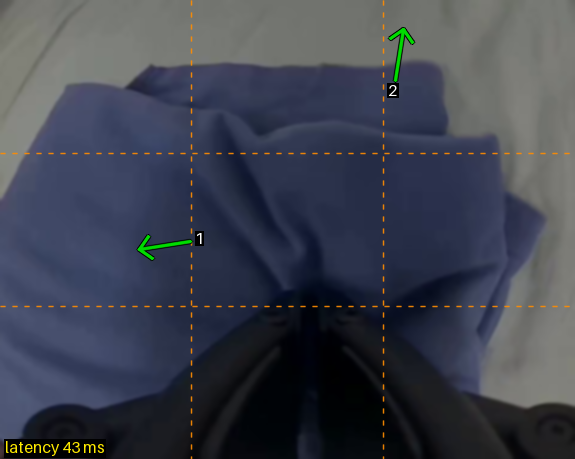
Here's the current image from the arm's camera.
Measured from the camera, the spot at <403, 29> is 12.6 centimetres away.
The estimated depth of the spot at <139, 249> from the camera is 15.9 centimetres.
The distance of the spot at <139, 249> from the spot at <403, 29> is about 16.1 centimetres.
